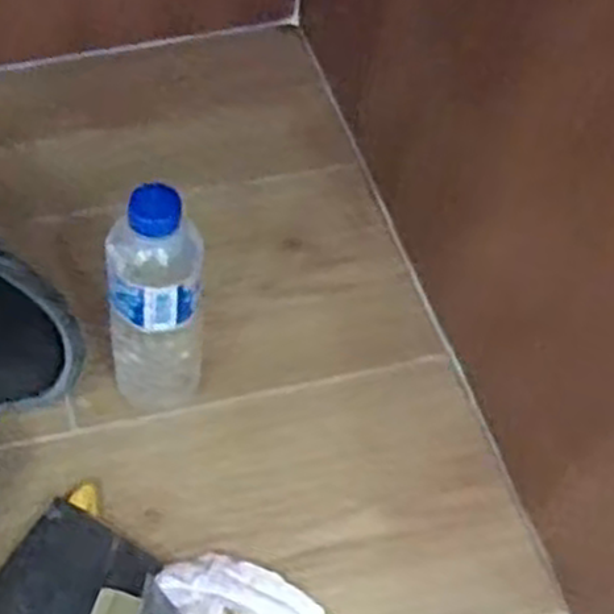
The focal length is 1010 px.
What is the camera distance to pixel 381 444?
75.0 cm

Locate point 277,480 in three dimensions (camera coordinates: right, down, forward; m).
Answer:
(-0.022, 0.124, 0.730)

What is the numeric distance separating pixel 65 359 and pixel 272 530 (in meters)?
0.185

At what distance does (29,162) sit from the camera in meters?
0.882

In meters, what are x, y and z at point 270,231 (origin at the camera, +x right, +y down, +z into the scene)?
(-0.032, -0.064, 0.863)

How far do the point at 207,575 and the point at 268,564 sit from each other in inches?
1.75

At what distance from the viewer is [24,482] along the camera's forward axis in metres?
0.697

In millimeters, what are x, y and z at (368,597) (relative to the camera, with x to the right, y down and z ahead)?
(39, 192, 685)

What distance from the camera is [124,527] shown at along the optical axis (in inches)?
27.17

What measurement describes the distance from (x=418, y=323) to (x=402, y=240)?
8.6cm

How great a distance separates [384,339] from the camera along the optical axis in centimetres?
80.2

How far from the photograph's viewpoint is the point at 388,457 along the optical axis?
2.442 feet

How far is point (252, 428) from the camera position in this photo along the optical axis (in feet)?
2.473

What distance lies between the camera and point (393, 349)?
0.797 meters

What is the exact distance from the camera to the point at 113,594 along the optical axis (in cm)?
63.8
